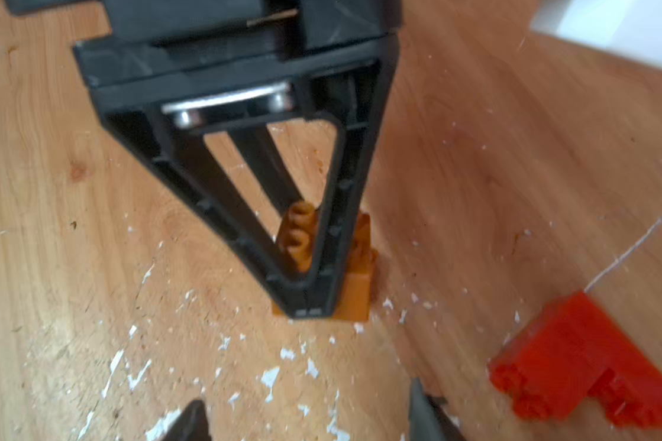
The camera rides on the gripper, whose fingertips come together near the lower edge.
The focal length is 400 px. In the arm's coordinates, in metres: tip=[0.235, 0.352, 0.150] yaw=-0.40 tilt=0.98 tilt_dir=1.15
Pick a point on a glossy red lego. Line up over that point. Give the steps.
Glossy red lego: pixel (572, 357)
Spot straight below the gripper: (302, 427)
Offset right in the image ≈ 0.136 m
Offset up in the image ≈ 0.030 m
Image right, in the arm's axes = (cos(yaw), sin(yaw)) = (cos(-0.40), sin(-0.40)) = (0.921, -0.389)
Image up, in the arm's axes = (-sin(yaw), cos(yaw)) = (0.389, 0.921)
Move = offset right * image right + offset up * image up = 0.136 * (0.921, -0.389) + 0.030 * (0.389, 0.921) = (0.137, -0.025) m
Goal = tip + move = (0.235, 0.352) + (0.137, -0.025) = (0.372, 0.327) m
Distance to move = sqrt(0.137^2 + (-0.025)^2) = 0.139 m
Lined up to begin with (within 0.02 m)? 0.139 >= 0.02, so no
